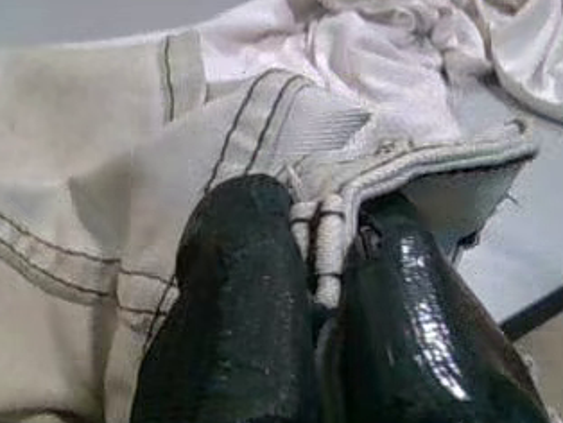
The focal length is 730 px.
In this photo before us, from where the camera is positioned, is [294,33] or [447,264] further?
[294,33]

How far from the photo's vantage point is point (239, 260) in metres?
0.070

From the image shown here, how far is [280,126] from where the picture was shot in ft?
0.391

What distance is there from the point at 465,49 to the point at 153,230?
1.265ft

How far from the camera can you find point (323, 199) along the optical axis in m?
0.085

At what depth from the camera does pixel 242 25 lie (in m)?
0.456

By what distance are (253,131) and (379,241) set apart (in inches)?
1.94

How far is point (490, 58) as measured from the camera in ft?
1.519

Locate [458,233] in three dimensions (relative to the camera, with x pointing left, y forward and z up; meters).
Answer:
(-0.027, 0.112, -0.003)

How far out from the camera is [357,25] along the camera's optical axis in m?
0.444

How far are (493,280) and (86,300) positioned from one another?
0.769 feet

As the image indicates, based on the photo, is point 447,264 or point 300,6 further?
point 300,6

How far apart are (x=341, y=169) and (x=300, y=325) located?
0.030 meters

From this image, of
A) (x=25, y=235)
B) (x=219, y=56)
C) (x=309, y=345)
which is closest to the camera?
(x=309, y=345)

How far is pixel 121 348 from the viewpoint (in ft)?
0.359

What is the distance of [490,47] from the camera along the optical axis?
460 millimetres

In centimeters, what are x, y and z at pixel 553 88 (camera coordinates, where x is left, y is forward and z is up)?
(-16.5, 44.2, 7.5)

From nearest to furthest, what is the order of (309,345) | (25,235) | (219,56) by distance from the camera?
1. (309,345)
2. (25,235)
3. (219,56)

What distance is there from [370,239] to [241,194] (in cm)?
1.5

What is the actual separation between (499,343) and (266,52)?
399 millimetres

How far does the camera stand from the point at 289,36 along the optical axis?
1.533 feet

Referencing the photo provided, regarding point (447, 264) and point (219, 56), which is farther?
point (219, 56)

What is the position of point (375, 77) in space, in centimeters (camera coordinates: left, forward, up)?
(-5.5, 42.0, 7.7)
